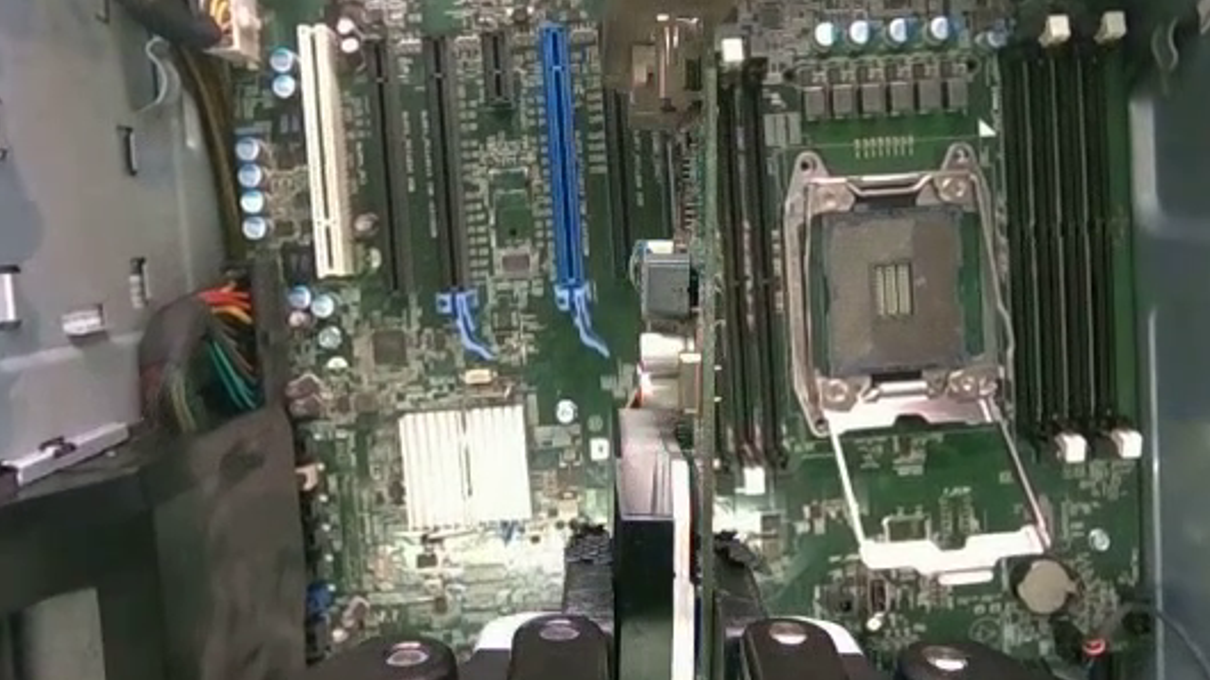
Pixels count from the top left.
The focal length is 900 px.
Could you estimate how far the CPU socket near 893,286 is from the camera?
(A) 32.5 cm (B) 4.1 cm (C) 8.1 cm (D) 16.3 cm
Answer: A
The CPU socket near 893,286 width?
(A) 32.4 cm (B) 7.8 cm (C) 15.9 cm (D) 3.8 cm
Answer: B
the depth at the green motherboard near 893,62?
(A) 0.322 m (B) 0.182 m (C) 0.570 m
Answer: A
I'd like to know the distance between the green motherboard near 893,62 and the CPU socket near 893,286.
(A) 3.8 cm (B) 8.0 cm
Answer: B
